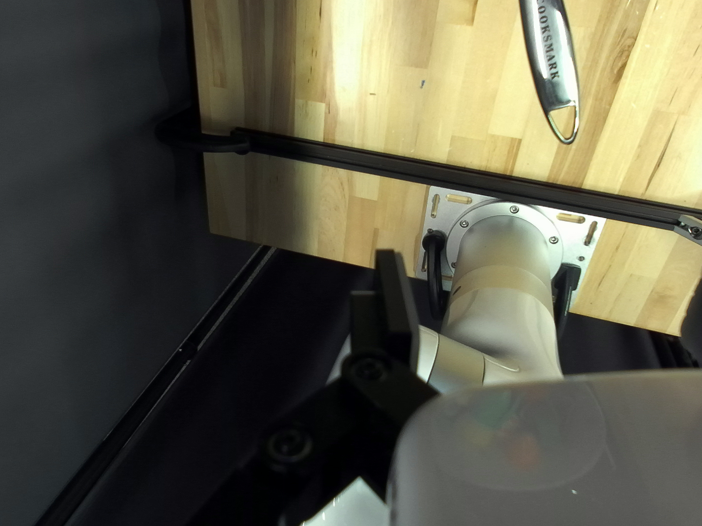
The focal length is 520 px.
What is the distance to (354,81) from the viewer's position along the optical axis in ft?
1.794

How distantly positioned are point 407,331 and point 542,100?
0.289 m

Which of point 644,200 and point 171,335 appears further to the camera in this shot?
point 171,335

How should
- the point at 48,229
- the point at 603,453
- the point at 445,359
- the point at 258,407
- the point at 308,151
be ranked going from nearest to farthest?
1. the point at 603,453
2. the point at 445,359
3. the point at 48,229
4. the point at 308,151
5. the point at 258,407

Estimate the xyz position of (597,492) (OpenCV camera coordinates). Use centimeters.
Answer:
(3.0, 2.8, 6.3)

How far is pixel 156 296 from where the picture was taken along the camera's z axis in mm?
745

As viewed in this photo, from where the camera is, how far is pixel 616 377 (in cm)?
8.0

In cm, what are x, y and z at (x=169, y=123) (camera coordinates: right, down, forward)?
(-21.7, -16.7, 61.6)

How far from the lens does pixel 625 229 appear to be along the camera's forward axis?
0.550 metres

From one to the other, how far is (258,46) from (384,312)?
1.685 ft

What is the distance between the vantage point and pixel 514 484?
0.065 m

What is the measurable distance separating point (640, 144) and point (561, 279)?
16.2cm

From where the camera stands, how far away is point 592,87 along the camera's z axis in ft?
1.615

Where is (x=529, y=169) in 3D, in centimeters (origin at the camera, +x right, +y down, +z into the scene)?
(18.5, -9.8, 54.6)

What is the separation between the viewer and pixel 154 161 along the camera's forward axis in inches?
26.51

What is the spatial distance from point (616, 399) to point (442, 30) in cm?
49.2

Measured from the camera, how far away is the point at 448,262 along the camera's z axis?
0.617 metres

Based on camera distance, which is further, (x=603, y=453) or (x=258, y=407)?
(x=258, y=407)

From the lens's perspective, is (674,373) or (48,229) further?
(48,229)

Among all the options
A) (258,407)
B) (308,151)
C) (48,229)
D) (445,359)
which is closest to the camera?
(445,359)

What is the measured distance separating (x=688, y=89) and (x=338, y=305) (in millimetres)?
673

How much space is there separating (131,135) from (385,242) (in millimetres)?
334

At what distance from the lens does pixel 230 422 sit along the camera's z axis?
78.7 centimetres
